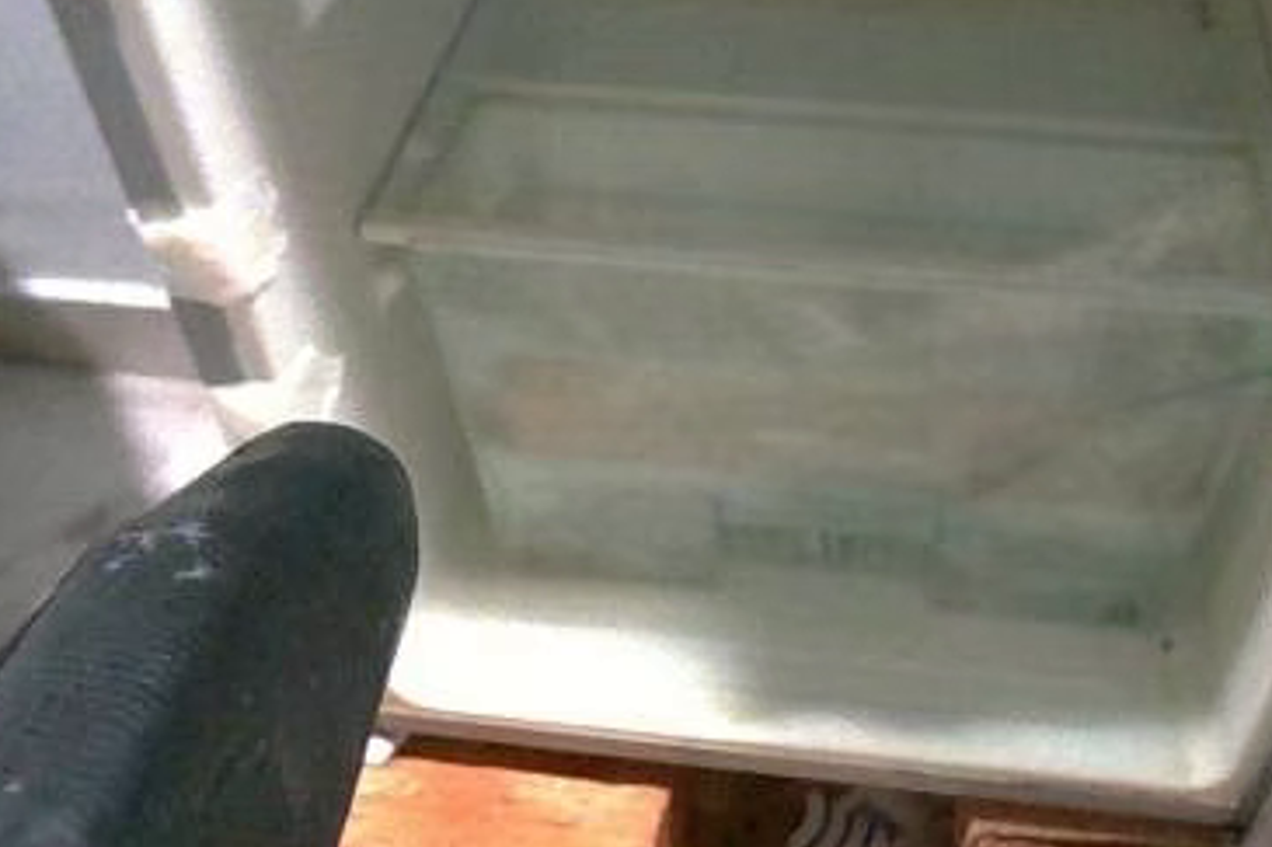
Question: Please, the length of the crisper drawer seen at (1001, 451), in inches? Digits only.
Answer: 13.5

